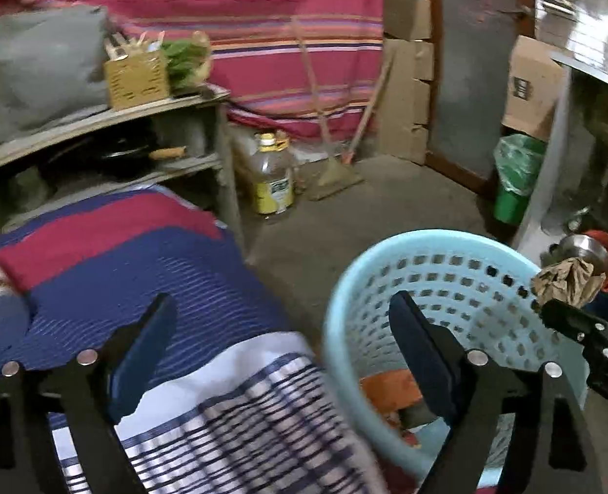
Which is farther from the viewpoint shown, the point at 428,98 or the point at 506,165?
the point at 428,98

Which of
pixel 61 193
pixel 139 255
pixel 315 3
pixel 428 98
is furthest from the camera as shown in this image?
pixel 428 98

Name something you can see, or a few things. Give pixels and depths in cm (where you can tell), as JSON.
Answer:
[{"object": "clear oil bottle", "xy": [274, 174]}, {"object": "light blue perforated basket", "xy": [452, 277], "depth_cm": 31.2}, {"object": "tan utensil box", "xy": [137, 77], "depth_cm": 55.3}]

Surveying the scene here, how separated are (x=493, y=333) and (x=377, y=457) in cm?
24.4

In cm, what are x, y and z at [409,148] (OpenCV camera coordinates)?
(60.7, -54.5, 157.3)

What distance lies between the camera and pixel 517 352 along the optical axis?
26.2cm

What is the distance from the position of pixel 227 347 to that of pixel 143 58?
0.69 meters

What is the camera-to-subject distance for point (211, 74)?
0.96 meters

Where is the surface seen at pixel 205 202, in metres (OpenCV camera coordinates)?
(-0.344, -0.153, 1.008)

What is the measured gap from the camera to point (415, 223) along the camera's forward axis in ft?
3.87

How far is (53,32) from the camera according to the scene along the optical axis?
38.4cm

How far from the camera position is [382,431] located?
0.465 feet

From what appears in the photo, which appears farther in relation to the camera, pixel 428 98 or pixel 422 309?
pixel 428 98

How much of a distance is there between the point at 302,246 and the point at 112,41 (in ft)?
2.91

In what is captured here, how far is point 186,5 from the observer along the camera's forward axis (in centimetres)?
72.8

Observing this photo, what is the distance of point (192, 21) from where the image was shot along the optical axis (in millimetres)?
785

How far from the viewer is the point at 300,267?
983 mm

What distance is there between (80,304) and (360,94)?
149.7 cm
